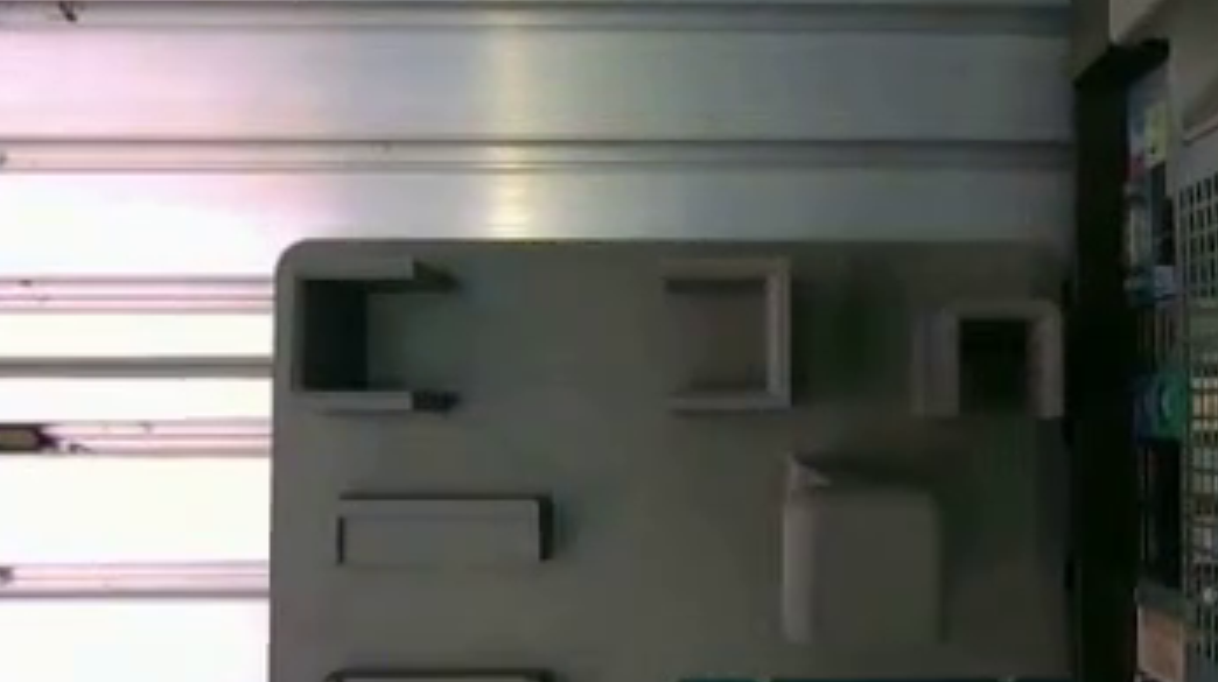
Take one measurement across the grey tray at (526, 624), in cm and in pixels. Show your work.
True size ≈ 21.8 cm
Edge pixels: (269, 604), (1067, 593)
Size in the image = sqrt((1067 - 269)^2 + (604 - 593)^2) = 798 px
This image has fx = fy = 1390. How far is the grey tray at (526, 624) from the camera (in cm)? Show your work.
Depth = focal length * true size / size in the image = 1390 * 21.8 / 798 = 38.0 cm
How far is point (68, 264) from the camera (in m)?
0.382
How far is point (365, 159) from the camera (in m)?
0.387
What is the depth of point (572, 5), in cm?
39.2
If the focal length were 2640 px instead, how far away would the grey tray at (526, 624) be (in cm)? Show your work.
Depth = focal length * true size / size in the image = 2640 * 21.8 / 798 = 72.1 cm
